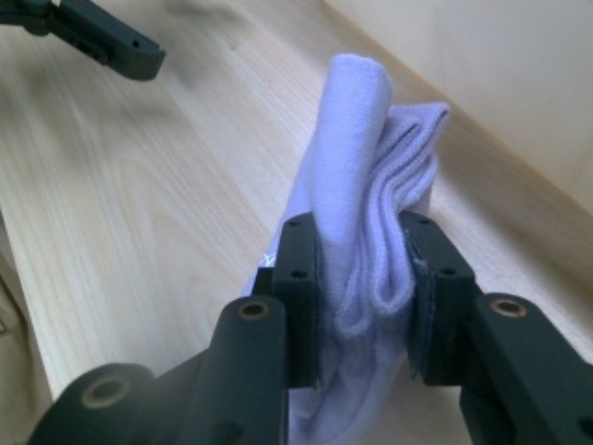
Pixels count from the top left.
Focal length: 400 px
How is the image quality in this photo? The photo is somewhat soft and grainy, but its main contents are easy to make out.
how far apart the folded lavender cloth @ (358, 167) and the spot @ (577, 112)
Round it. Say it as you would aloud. Two inches.
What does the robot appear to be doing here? Gripping a folded cloth
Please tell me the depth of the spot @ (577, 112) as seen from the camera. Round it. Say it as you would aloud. Four inches.
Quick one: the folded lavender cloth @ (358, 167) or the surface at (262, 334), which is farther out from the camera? The folded lavender cloth @ (358, 167).
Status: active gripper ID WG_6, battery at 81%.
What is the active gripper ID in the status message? The active gripper ID is WG_6.
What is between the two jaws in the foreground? A folded lavender cloth
